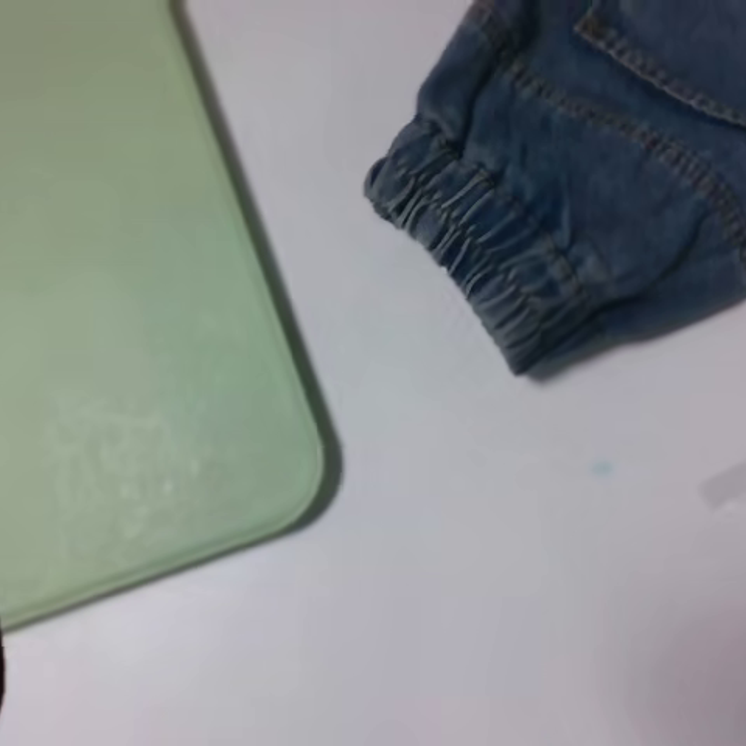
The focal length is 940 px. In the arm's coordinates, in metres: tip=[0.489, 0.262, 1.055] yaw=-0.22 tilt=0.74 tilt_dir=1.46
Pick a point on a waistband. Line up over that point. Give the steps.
Waistband: pixel (498, 250)
Going straight down, the gripper lands at: (425, 674)
Error right in the image: about 0.036 m
Error up in the image: about 0.160 m
Image right, in the arm's axes = (cos(yaw), sin(yaw)) = (cos(-0.22), sin(-0.22)) = (0.976, -0.218)
Image up, in the arm's axes = (-sin(yaw), cos(yaw)) = (0.218, 0.976)
Move = error right * image right + error up * image up = 0.036 * (0.976, -0.218) + 0.160 * (0.218, 0.976) = (0.070, 0.148) m
New position = tip + move = (0.489, 0.262) + (0.070, 0.148) = (0.559, 0.410) m
Length of the move = sqrt(0.070^2 + 0.148^2) = 0.164 m
Already lined up (within 0.02 m)? 0.164 >= 0.02, so no
